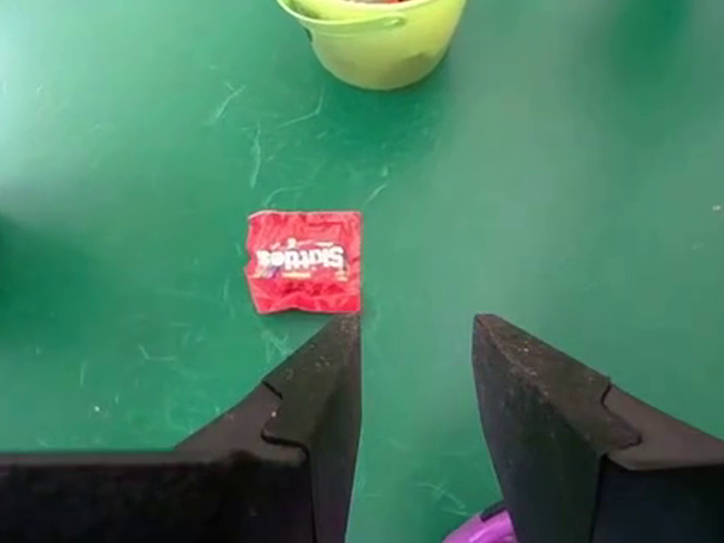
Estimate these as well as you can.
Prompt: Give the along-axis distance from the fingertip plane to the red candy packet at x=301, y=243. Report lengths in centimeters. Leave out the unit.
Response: 26.4

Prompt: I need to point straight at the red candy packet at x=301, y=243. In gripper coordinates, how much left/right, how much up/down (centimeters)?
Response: left by 5.8 / down by 7.7

